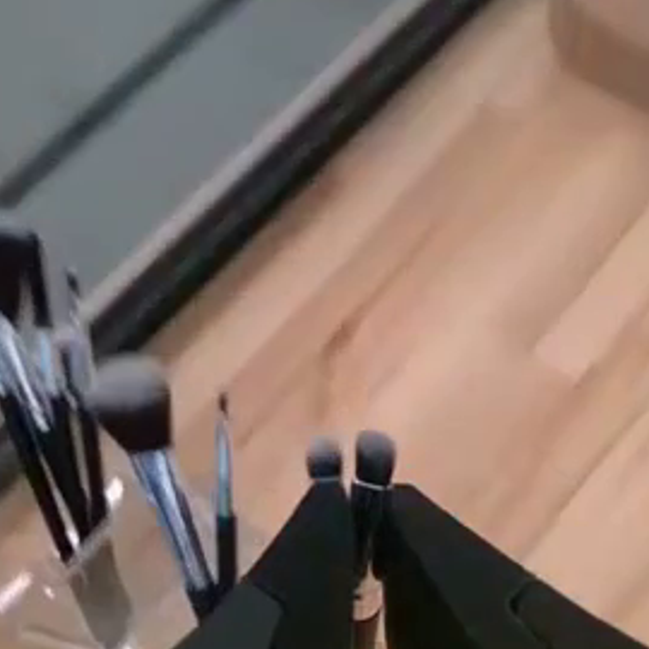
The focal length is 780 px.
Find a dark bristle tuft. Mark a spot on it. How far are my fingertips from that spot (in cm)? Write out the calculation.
Where the fingertips would meet: at (369, 525), depth ~ 11.0 cm
Dark bristle tuft: at (128, 397), depth ~ 21.5 cm
Ahead = object depth - fingertip depth = 21.5 - 11.0 = 10.5 cm
Right of the fingertips ~ -5.7 cm
Down from the fingertips ~ -1.7 cm
Straight-line distance = sqrt(ahead**2 + right**2 + down**2) = sqrt(10.5**2 + (-5.7)**2 + (-1.7)**2) = 12.1 cm
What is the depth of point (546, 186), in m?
0.352
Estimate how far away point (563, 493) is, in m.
0.293
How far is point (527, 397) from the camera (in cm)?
31.1
